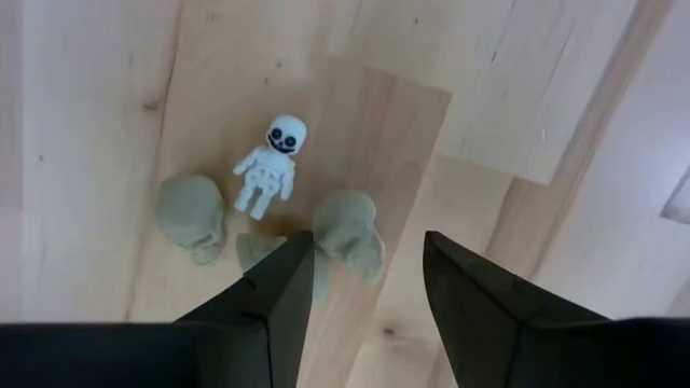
### How much distance separates the camera from the beige-grey skull at pixel (192,221)?
1: 4.3 inches
2: 2.6 inches
1: 4.3 inches

### how far till the fingertips are even with the white skeleton at pixel (270,161)
(Unit: inches)
0.3 inches.

### You're looking through the wrist camera. How would you move to aim straight at the white skeleton at pixel (270,161)?
1: 1.3 inches left, 1.1 inches down
2: 1.3 inches left, 1.1 inches up
3: 1.3 inches right, 1.1 inches down
4: 1.3 inches right, 1.1 inches up
2: 1.3 inches left, 1.1 inches up

### In the eye-in-hand camera, how far vertically is the beige-grey skull at pixel (192,221) from the gripper's approach line? (Unit: inches)
0.4 inches up.

